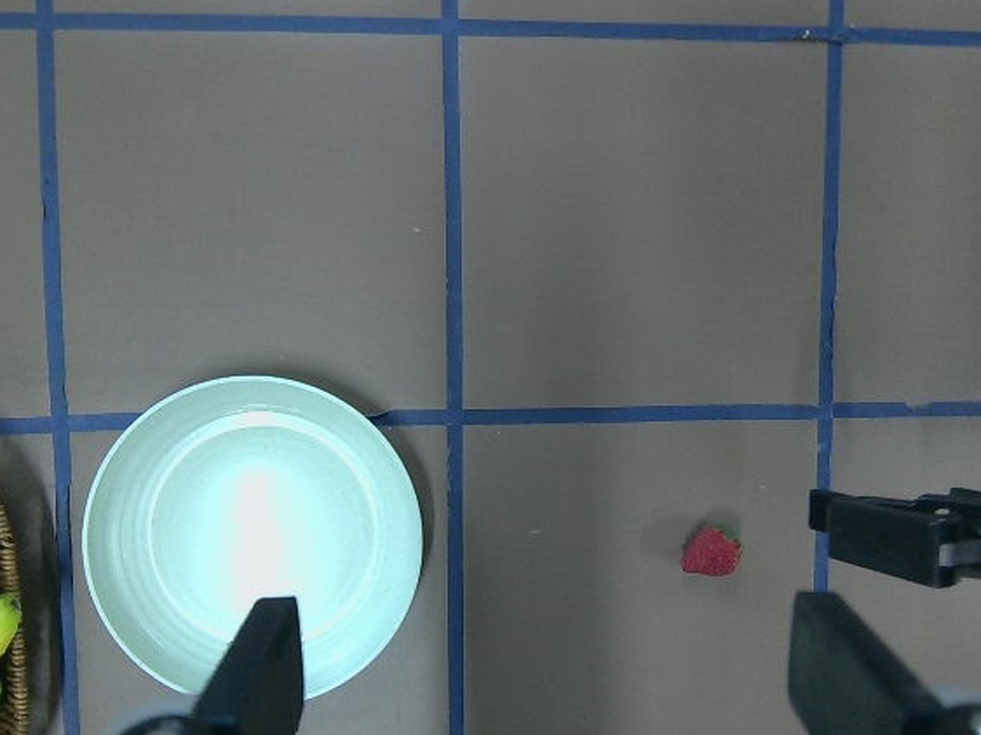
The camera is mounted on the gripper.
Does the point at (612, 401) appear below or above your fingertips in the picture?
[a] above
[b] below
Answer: a
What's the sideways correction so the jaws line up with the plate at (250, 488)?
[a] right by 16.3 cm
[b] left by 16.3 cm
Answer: b
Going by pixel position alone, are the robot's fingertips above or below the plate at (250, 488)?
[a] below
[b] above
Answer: a
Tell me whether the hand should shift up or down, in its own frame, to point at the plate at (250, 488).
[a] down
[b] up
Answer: a
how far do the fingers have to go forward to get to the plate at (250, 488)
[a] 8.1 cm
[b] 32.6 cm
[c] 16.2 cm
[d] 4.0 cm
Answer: b
